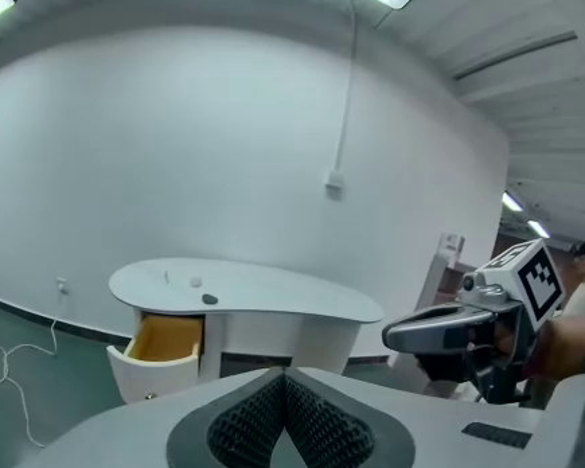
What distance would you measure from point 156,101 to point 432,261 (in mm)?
2204

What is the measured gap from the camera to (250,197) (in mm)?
1154

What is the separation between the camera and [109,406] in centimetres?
60.3

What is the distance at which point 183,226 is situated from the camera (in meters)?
1.095

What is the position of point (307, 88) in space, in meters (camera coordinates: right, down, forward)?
(0.098, -0.883, 1.131)

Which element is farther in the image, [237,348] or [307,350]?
[237,348]

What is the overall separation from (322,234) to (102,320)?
1.681 metres

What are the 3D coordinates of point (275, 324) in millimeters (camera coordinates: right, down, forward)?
(-117, 628, 1309)

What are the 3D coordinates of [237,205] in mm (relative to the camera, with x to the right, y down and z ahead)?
(-312, -170, 1145)

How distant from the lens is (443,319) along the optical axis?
151 mm

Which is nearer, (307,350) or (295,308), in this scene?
(295,308)

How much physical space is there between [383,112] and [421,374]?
193.0cm

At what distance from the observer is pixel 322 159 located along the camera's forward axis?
1.205 meters

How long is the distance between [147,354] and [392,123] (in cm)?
182.8

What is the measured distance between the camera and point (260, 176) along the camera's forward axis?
1.151 m

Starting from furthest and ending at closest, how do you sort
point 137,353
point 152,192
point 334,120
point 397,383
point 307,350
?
1. point 397,383
2. point 334,120
3. point 152,192
4. point 307,350
5. point 137,353

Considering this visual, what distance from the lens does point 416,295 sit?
1495 mm

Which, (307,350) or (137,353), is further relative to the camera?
(307,350)

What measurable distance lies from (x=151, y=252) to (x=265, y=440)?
131.3 centimetres

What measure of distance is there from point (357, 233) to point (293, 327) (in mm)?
785

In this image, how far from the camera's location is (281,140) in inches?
45.14

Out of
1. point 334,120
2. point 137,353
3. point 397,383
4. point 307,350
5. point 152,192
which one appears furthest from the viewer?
point 397,383

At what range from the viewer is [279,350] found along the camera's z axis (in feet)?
4.410
